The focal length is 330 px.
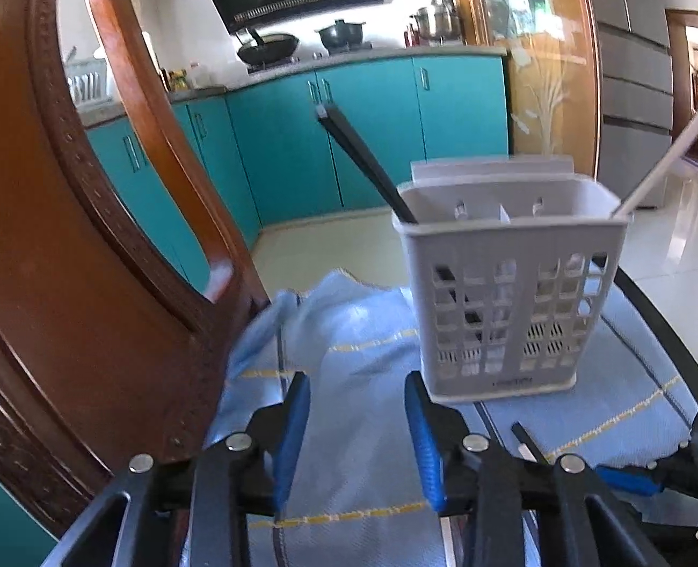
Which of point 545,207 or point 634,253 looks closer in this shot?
point 545,207

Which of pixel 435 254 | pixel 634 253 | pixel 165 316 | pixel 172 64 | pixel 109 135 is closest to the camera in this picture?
pixel 435 254

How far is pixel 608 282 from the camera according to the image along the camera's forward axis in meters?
0.161

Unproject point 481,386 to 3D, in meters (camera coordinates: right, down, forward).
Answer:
(0.103, 0.080, 0.235)

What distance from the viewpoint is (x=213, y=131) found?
1.160m

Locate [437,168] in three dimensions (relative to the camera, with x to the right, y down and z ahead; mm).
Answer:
(60, -80, 213)

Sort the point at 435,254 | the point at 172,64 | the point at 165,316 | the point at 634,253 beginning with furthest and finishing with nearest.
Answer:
the point at 172,64 → the point at 634,253 → the point at 165,316 → the point at 435,254

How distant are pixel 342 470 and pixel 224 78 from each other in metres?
2.085

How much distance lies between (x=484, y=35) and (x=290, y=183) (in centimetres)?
133.3

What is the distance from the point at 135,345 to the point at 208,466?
0.441 ft

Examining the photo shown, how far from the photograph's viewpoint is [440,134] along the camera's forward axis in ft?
4.480

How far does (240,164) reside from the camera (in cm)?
142.2

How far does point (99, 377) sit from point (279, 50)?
1.668 meters

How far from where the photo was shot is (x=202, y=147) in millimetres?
1074

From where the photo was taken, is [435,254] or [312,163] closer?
[435,254]

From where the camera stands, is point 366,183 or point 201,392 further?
point 366,183

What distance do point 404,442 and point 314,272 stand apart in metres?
1.067

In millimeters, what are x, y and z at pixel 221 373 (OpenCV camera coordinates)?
(-96, 66, 228)

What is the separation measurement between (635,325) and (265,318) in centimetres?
38.6

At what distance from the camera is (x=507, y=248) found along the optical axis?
16.0 cm

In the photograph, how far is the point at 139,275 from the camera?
0.180 meters

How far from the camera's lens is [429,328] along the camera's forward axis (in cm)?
20.5

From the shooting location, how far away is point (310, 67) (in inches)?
47.27
